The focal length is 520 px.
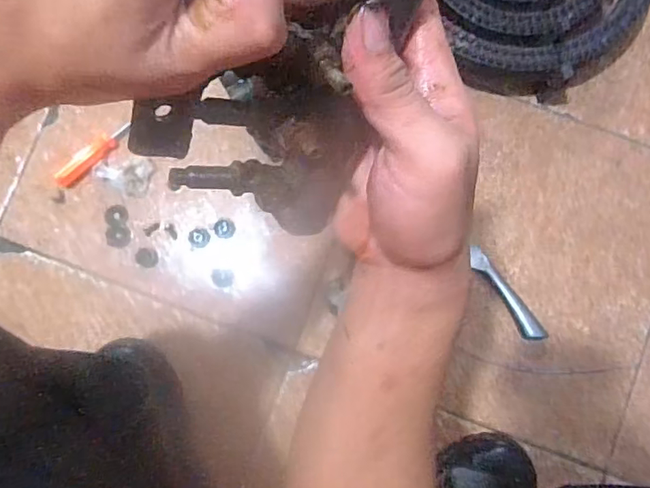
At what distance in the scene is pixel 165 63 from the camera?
0.152 meters

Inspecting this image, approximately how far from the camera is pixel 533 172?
664 millimetres

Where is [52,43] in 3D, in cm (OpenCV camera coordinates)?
(-7.6, -5.6, 14.5)

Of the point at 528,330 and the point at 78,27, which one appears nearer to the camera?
the point at 78,27

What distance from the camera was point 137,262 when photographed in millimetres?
652

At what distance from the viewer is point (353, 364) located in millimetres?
274

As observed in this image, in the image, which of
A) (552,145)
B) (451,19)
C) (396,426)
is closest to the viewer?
(396,426)

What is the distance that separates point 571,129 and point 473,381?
344mm

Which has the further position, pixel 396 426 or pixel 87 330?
pixel 87 330

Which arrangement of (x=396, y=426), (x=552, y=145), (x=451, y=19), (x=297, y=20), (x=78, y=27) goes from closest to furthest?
(x=78, y=27), (x=297, y=20), (x=396, y=426), (x=451, y=19), (x=552, y=145)

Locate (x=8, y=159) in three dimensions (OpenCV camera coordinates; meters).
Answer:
(-0.402, -0.107, 0.662)

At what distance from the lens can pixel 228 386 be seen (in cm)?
64.6

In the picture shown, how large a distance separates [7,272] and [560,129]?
72.3 centimetres

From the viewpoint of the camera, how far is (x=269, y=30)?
0.477 feet

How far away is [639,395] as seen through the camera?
0.630 m

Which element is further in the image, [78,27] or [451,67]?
[451,67]

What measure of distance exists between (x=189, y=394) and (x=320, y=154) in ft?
1.648

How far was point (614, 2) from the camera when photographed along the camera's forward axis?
0.613m

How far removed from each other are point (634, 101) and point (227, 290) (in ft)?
1.874

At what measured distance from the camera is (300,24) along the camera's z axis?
7.68 inches

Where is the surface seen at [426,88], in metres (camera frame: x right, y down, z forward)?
(0.039, -0.059, 0.197)

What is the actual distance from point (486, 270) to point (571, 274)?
110 mm

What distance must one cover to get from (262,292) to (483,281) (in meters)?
0.272
